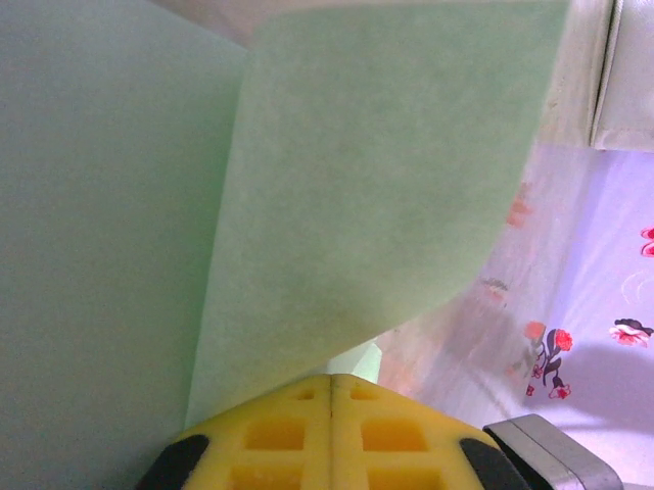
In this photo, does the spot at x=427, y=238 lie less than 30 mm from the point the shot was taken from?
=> No
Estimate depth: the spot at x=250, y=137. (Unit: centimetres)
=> I'd say 6.6 cm.
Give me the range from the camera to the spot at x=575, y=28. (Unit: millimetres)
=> Maybe 229 mm.
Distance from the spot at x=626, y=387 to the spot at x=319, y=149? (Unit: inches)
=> My estimate is 26.2 in.
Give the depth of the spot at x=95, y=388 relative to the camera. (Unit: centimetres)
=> Somewhere near 5.2 cm.
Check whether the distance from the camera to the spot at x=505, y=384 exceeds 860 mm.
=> No
